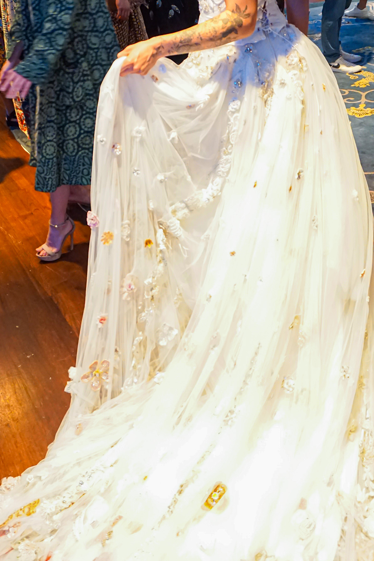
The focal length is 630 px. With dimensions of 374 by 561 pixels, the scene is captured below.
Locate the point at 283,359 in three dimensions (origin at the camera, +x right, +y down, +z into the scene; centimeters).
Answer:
(24, 20, 163)

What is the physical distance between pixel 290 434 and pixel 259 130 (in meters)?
0.77

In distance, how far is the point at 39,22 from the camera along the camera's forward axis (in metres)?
2.09

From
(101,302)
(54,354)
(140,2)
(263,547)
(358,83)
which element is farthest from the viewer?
(358,83)

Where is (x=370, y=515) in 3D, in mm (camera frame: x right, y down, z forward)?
(418, 533, 1527)

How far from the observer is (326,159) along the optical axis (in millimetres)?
1646

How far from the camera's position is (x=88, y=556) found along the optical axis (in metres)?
1.43

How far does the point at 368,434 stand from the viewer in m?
1.64

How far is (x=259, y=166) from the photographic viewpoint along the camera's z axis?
1.62 metres

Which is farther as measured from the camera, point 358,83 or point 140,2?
point 358,83

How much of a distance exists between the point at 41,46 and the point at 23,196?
4.86ft

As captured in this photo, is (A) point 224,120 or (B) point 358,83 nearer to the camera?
(A) point 224,120

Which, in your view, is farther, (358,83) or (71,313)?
(358,83)

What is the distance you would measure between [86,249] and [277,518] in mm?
1670

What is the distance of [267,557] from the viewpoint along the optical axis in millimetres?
1422

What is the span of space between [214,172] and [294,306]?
41cm

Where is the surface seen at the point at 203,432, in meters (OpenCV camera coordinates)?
(0.04, 0.37, 1.60)

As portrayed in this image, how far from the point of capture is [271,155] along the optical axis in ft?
5.27

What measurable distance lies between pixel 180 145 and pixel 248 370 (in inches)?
24.2

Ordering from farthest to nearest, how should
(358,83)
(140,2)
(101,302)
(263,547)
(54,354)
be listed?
1. (358,83)
2. (140,2)
3. (54,354)
4. (101,302)
5. (263,547)

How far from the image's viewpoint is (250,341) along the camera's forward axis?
1.61m

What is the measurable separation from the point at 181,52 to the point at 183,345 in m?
0.76

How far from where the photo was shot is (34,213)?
321 cm
